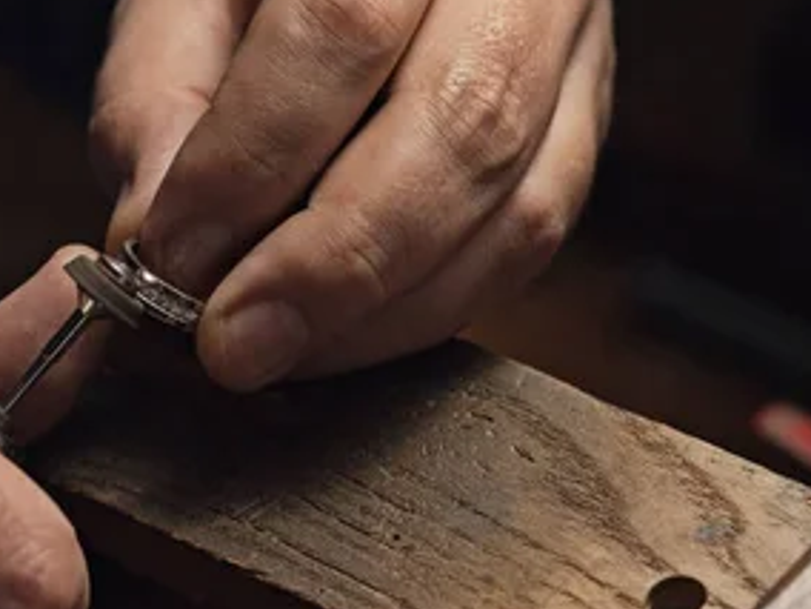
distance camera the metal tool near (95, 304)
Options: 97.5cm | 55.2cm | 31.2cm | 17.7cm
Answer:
55.2cm
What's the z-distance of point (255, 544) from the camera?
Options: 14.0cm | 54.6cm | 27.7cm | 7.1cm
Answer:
54.6cm
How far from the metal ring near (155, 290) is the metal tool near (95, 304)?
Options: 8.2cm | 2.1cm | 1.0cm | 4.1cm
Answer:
1.0cm
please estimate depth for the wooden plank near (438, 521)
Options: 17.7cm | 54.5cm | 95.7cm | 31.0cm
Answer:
54.5cm
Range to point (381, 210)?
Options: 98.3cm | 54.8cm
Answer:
54.8cm
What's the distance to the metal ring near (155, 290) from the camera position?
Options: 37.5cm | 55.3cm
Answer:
55.3cm
